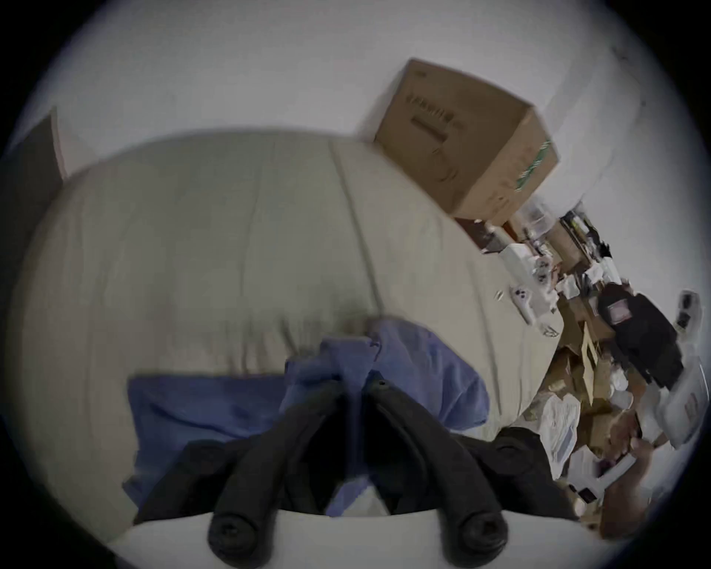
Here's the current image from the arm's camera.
> Please report how much more distance separates the camera from pixel (390, 133) than from pixel (517, 145). Use inches.
In this image, pixel (390, 133) is behind pixel (517, 145) by roughly 14.8 inches.
> Checking: how far is pixel (227, 313) from my camera right now (inches)?
From where the picture was taken, pixel (227, 313) is about 9.7 inches away.
> Please tell me the depth of pixel (450, 235) as seen from the camera. Use inches.
Looking through the camera, pixel (450, 235) is about 22.9 inches away.
> Which is nearer in depth, pixel (490, 385) or pixel (419, 167)?
Of pixel (419, 167) and pixel (490, 385), the one nearer the lens is pixel (490, 385).
> what is distance of pixel (515, 177) to the camera
Use inches.
The camera sees pixel (515, 177) at a depth of 22.5 inches.
> What's the spatial distance between pixel (227, 313) and pixel (490, 385) (inches)?
A straight line from pixel (227, 313) to pixel (490, 385) would be 18.7 inches long.
> Compute the norm of the vector from pixel (450, 235) to pixel (419, 167). Use inches.
Between pixel (450, 235) and pixel (419, 167), the distance is 13.6 inches.
